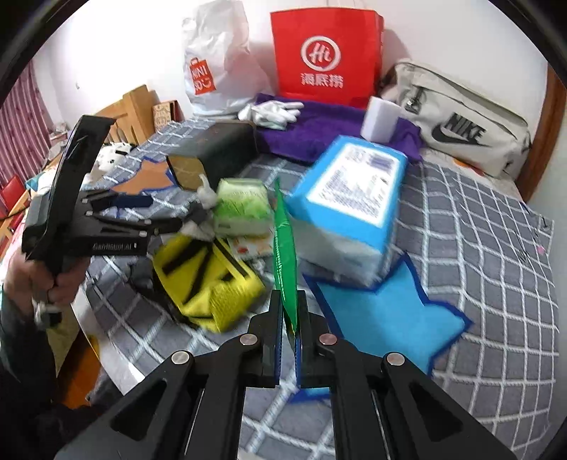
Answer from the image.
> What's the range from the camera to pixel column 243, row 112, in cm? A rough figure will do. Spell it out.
Thirty-six centimetres.
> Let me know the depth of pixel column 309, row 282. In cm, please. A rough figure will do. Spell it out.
Nineteen centimetres.
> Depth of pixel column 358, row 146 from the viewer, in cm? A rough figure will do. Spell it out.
Twenty-three centimetres.
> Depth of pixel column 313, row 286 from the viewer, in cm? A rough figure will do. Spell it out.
Nineteen centimetres.
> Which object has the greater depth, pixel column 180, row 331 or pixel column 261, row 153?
Pixel column 261, row 153.
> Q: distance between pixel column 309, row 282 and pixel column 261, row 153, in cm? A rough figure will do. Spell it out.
Twenty-four centimetres.
